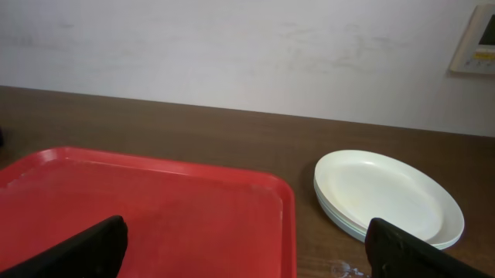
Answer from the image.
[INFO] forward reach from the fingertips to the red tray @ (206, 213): 7.2 inches.
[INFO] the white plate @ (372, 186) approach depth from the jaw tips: 9.8 inches.
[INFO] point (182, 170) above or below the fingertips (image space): Above.
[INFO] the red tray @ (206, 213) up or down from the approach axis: Down.
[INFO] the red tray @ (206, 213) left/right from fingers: 2.0 inches left.
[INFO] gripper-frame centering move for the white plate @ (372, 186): 7.6 inches right / 6.1 inches down.
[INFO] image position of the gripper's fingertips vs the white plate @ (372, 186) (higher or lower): Lower.
